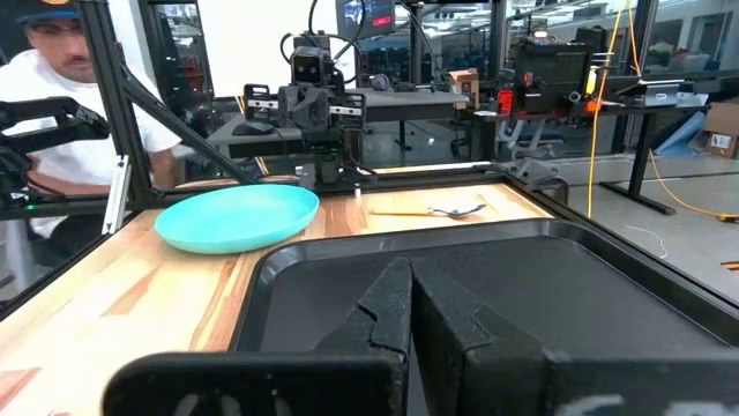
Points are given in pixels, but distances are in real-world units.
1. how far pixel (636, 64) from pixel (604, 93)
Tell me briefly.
Looks like 1.05 m.
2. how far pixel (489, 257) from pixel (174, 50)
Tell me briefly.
Looks like 3.51 m.
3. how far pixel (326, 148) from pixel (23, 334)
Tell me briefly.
Looks like 0.51 m.
